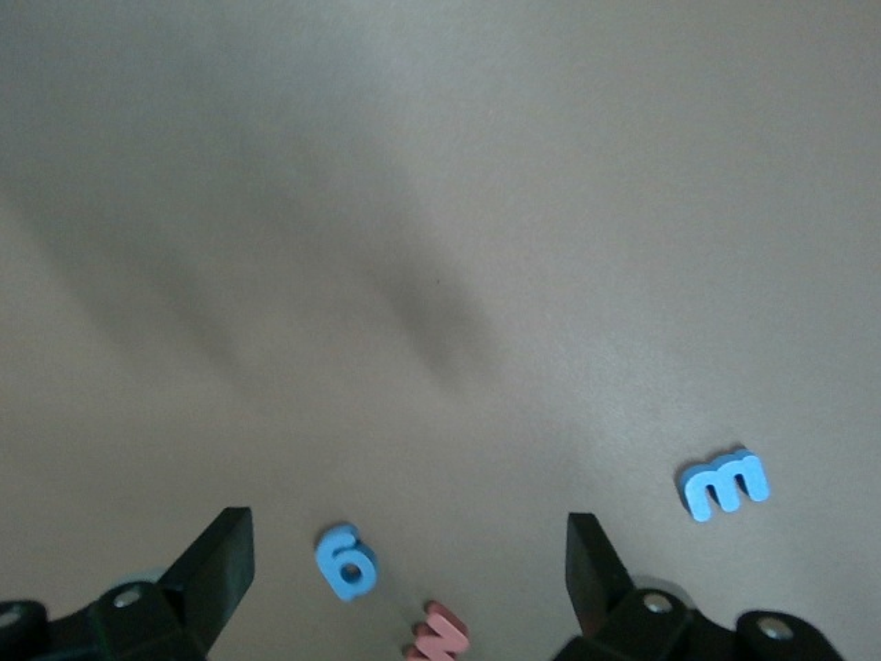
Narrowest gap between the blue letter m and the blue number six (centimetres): 14.5
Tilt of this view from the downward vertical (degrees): 10
